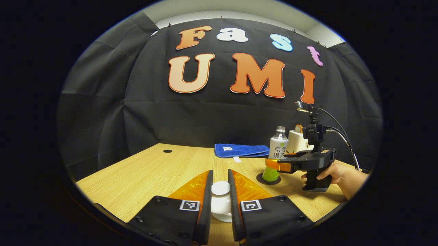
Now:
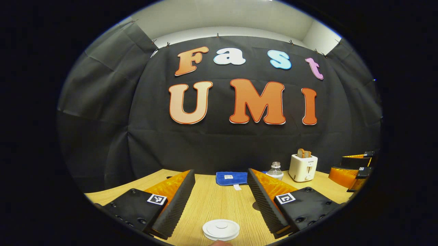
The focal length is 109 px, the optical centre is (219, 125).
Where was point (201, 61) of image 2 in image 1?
[204, 37]
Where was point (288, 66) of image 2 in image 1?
[290, 49]
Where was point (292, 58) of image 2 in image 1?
[294, 43]
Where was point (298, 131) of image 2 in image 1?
[296, 107]
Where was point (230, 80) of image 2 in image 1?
[232, 54]
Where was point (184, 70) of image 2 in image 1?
[186, 45]
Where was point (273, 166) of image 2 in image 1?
[278, 130]
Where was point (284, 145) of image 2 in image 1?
[282, 119]
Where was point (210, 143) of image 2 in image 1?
[209, 113]
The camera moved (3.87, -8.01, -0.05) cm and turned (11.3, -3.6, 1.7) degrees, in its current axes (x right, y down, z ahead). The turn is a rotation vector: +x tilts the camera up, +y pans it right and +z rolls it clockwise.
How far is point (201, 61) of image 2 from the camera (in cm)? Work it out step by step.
In image 1: (204, 37)
Lens distortion: too large to triangulate
Depth ≈ 70.2 cm
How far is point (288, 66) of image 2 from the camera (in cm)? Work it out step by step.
In image 1: (290, 49)
Lens distortion: too large to triangulate
Depth ≈ 62.2 cm
